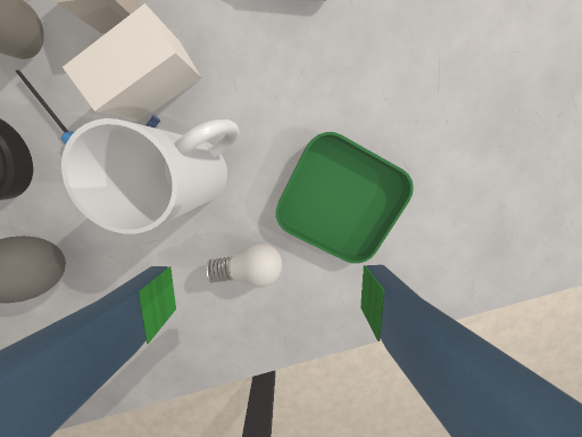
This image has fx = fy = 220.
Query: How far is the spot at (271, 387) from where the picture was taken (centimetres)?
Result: 124.6
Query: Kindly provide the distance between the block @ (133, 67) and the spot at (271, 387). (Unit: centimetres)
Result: 150.4
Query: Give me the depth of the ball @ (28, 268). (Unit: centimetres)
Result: 21.4
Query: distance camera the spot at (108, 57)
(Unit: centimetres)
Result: 16.9
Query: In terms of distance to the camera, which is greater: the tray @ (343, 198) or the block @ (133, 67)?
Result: tray
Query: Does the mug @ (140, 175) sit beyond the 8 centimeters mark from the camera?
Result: Yes.
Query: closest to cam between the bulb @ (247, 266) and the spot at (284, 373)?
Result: bulb @ (247, 266)
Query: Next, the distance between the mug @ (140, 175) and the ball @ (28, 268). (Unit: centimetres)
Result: 14.6
